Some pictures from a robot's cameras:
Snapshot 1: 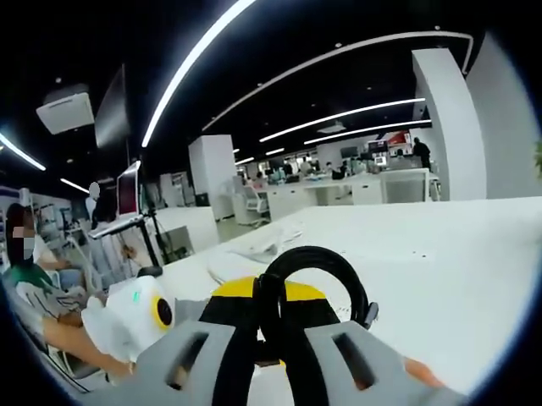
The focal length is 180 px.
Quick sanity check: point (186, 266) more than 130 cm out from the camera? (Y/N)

N

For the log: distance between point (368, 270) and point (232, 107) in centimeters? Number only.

379

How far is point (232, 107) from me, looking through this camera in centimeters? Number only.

331

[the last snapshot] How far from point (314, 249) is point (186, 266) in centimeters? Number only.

55

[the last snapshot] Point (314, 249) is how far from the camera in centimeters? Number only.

13

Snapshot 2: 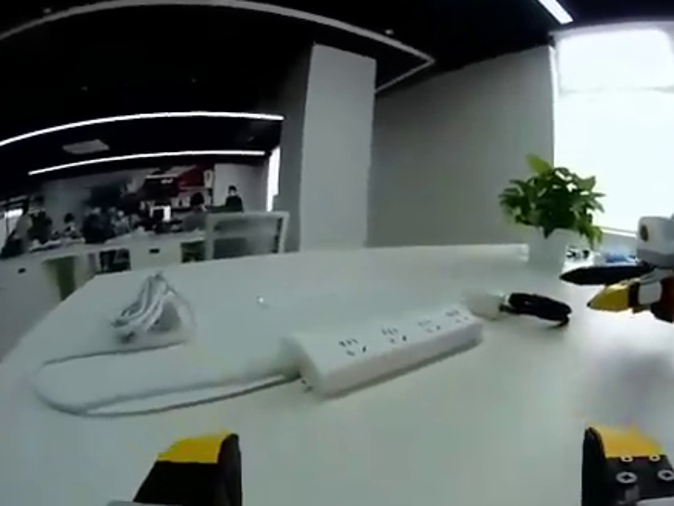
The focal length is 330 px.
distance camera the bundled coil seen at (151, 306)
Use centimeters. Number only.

37

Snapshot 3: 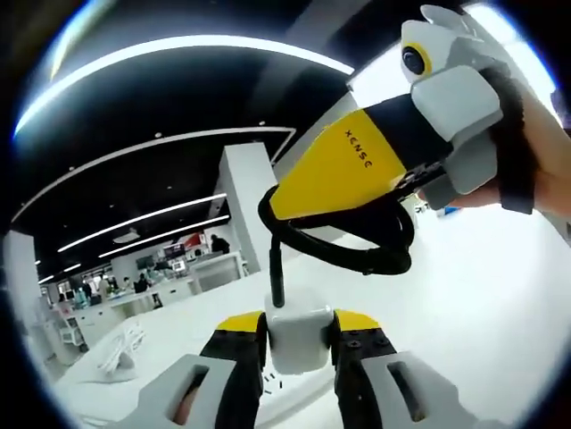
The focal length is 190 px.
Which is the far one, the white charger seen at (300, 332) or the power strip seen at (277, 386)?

power strip

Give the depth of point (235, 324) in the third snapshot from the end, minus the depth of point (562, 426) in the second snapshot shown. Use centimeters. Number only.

-10

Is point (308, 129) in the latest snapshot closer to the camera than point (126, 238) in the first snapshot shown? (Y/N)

N

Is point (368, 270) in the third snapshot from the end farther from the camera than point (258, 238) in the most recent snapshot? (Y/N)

N

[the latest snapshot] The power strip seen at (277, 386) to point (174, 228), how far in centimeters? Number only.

565

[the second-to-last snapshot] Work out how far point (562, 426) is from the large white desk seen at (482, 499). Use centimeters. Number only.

10

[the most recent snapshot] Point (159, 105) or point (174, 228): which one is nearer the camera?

point (159, 105)

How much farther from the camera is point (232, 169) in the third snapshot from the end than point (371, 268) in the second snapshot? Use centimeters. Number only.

401

